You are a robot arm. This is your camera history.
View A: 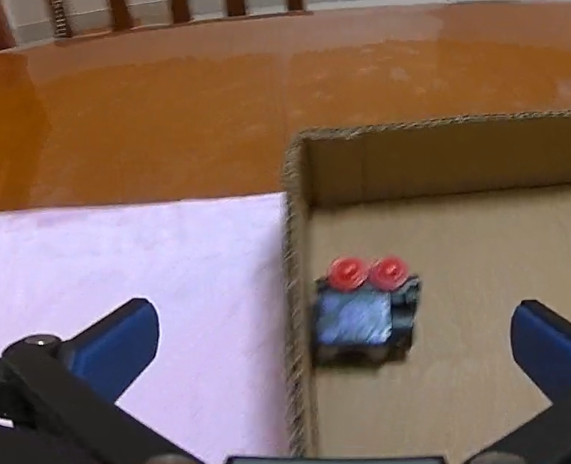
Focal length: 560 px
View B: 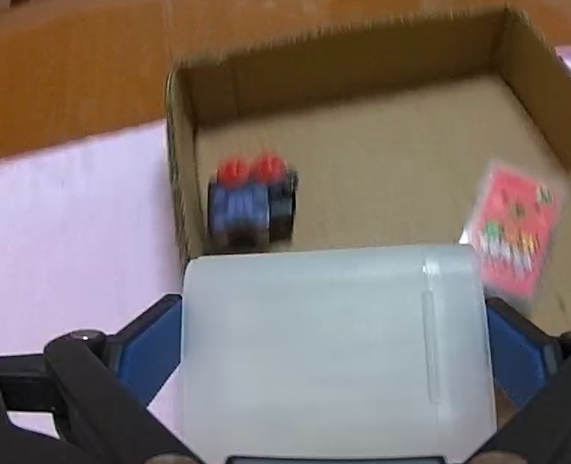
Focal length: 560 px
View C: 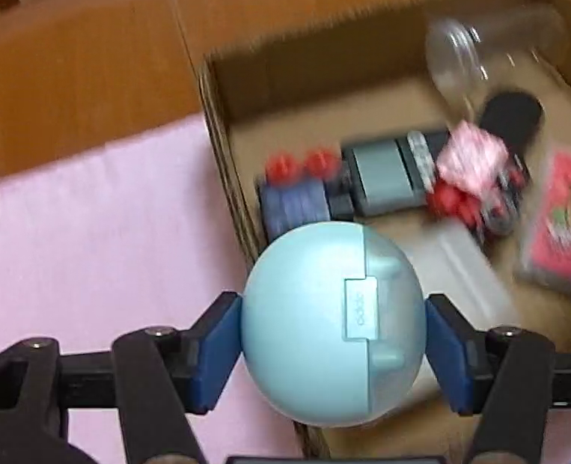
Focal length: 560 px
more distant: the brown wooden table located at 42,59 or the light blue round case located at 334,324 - The brown wooden table
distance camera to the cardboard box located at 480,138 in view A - 12.3 inches
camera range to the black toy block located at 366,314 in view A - 10.5 inches
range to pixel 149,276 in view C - 12.7 inches
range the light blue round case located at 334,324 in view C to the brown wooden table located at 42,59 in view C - 16.8 inches
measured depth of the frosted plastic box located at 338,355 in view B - 5.2 inches
